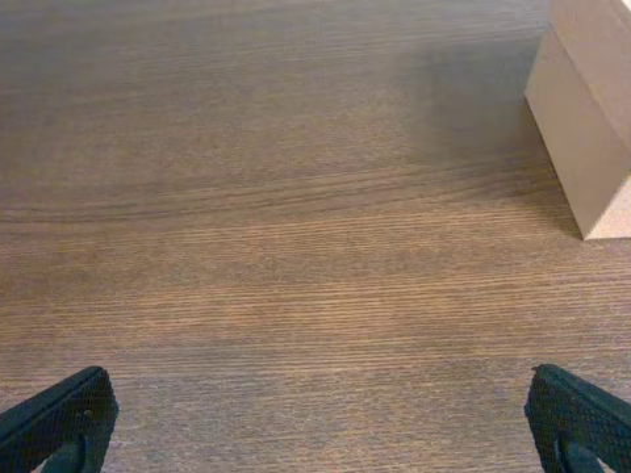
Prompt: what is distance between the point at (515, 327) and the point at (497, 206)
Report lengths in centimeters.
Response: I get 7.9 centimeters.

Prompt: Of the two, the point at (232, 453) and the point at (497, 206), which is closest to the camera?
Response: The point at (232, 453) is in front.

Prompt: What is the depth value of the point at (368, 451) (centimeters)?
Response: It's 19.0 centimeters away.

Prompt: Looking at this photo, what's the depth of the point at (605, 414) (centimeters)?
Response: I'd say 7.0 centimeters.

Prompt: Between the point at (296, 32) and the point at (3, 389), which is nearer the lens?
Response: Pretty sure it's the point at (3, 389).

